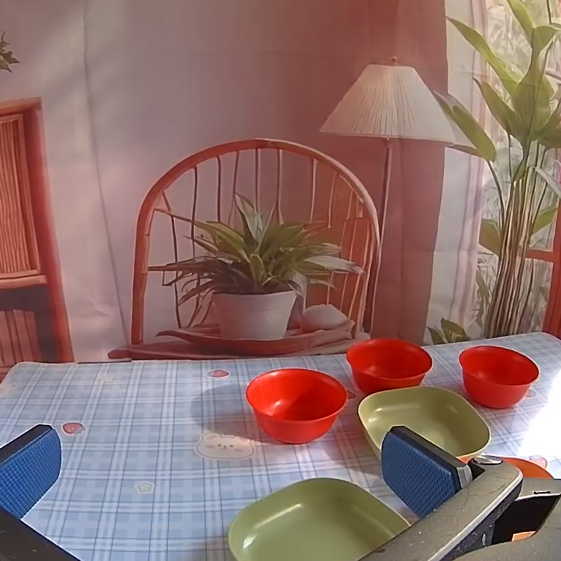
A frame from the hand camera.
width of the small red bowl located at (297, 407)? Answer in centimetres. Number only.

11.5

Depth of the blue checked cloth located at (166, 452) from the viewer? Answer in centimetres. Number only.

58.4

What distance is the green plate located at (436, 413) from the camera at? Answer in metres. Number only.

0.606

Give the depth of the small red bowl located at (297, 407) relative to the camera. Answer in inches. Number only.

25.4

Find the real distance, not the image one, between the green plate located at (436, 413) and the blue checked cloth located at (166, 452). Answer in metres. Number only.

0.349

